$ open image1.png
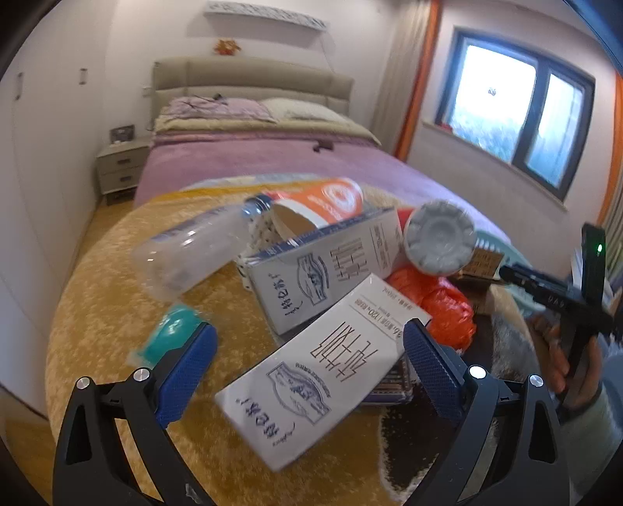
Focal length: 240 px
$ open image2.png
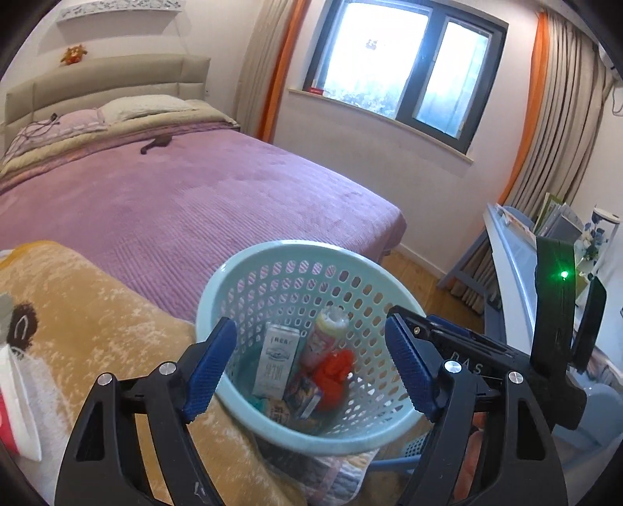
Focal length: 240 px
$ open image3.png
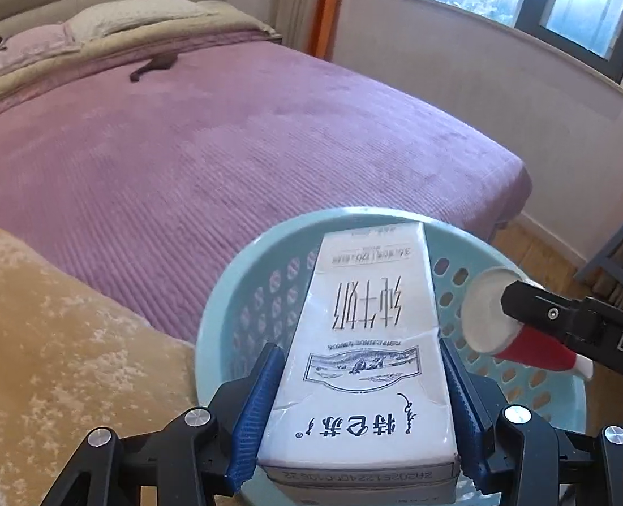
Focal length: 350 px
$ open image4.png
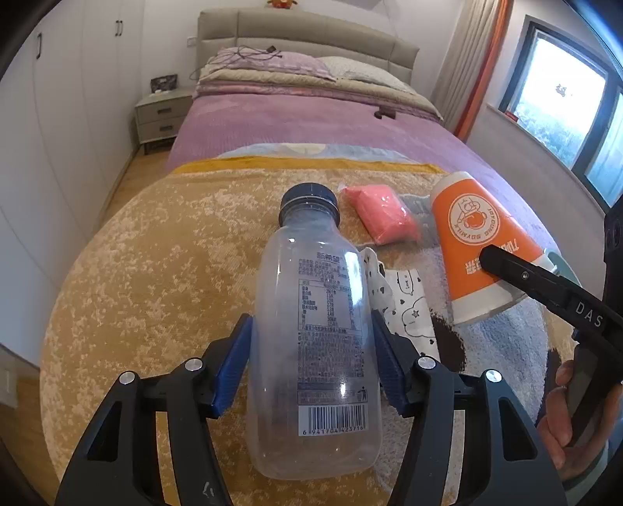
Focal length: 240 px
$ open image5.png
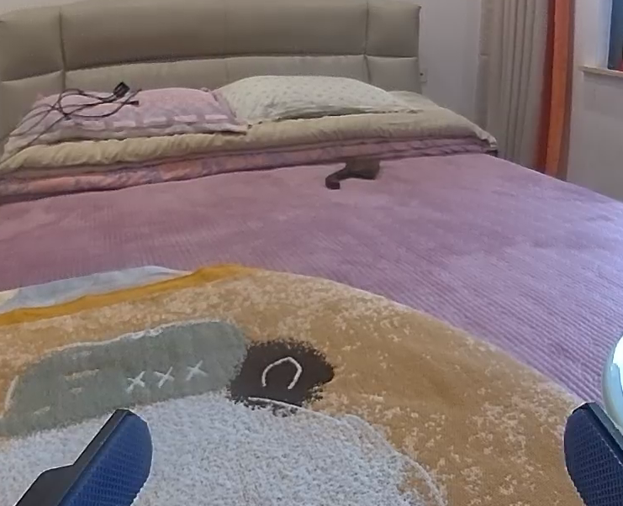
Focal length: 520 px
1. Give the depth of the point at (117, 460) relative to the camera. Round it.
9 cm
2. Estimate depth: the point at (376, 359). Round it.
27 cm
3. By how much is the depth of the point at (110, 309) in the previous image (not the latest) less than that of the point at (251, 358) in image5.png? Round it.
17 cm
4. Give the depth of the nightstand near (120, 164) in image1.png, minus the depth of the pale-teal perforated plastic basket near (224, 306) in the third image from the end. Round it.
107 cm
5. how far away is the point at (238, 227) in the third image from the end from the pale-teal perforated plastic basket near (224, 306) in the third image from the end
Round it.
32 cm
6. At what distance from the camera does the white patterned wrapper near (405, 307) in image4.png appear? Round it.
15 cm
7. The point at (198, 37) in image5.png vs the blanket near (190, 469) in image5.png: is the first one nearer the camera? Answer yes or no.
no
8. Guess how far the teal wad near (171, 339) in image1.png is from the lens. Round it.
13 cm
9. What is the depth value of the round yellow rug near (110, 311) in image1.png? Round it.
15 cm
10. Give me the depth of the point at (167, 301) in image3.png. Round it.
39 cm
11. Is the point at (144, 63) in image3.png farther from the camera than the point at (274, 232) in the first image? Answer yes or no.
yes
